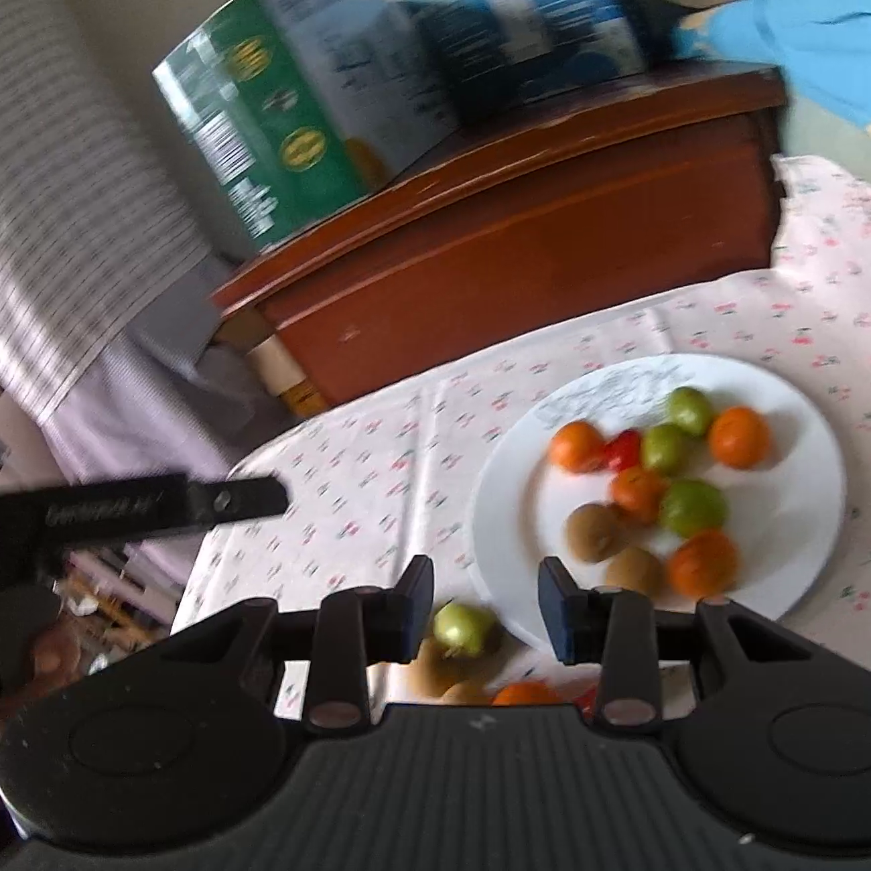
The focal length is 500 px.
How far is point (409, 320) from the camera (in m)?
0.409
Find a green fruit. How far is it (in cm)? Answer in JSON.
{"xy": [694, 506], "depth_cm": 21.0}
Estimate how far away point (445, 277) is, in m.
0.378
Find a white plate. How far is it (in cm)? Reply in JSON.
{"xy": [787, 506], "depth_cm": 20.8}
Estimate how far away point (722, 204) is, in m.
0.317
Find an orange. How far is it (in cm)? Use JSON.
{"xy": [739, 439], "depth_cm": 22.4}
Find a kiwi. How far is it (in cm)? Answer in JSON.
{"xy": [593, 530], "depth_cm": 23.0}
